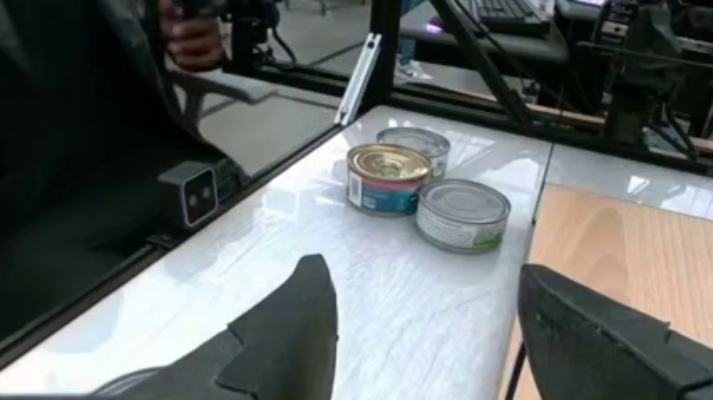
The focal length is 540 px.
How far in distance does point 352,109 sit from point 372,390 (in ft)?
1.567

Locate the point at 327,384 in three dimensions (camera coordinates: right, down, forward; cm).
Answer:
(-0.5, 3.2, 9.6)

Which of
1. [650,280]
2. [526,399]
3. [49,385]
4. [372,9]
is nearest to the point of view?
[526,399]

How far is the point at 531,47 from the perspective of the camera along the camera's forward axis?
1010mm

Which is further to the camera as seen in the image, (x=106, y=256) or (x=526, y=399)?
(x=106, y=256)

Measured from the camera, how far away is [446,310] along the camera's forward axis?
0.413 meters

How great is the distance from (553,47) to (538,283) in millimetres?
1036

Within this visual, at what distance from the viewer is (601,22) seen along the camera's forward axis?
56.6 centimetres

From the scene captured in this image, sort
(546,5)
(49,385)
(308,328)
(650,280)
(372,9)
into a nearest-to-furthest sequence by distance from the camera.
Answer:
(308,328), (49,385), (650,280), (372,9), (546,5)

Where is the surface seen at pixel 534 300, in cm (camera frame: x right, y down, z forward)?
(3.1, 1.8, 9.4)

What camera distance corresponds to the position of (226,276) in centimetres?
43.0

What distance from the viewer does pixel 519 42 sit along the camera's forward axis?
1.038 m

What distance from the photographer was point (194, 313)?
390mm

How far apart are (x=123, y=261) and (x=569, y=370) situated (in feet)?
1.362

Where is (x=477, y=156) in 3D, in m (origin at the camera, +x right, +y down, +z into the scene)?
(0.156, -0.056, 0.692)

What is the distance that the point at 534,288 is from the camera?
0.309ft

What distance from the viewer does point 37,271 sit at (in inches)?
16.34

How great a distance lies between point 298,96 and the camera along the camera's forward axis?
85.7 centimetres

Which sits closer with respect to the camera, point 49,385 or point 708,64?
point 49,385

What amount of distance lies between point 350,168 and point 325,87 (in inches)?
13.61

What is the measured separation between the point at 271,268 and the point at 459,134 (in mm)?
404

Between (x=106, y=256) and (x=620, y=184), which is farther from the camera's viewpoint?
(x=620, y=184)

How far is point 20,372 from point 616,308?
0.363 meters
